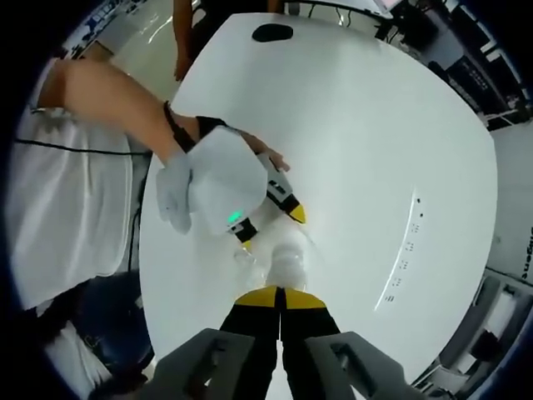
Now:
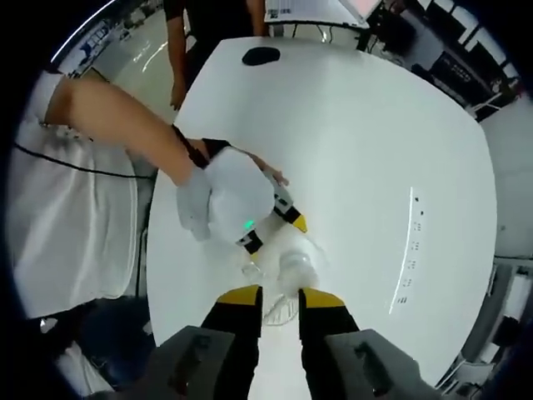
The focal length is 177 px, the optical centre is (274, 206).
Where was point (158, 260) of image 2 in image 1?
[151, 239]
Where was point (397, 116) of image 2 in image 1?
[409, 113]
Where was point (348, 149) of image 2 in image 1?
[354, 140]
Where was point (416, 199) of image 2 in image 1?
[418, 200]
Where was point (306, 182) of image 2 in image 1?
[307, 170]
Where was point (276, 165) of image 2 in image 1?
[277, 148]
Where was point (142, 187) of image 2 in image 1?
[138, 164]
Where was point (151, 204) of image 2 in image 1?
[146, 181]
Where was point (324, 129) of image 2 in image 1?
[331, 116]
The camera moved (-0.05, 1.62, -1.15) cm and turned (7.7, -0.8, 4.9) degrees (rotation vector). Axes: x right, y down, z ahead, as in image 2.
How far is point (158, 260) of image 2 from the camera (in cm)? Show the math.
In image 1: (151, 239)
Lens distortion: too large to triangulate
Estimated depth ~ 30.8 cm
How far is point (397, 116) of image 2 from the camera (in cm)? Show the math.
In image 1: (409, 113)
Lens distortion: too large to triangulate
Estimated depth ~ 32.5 cm
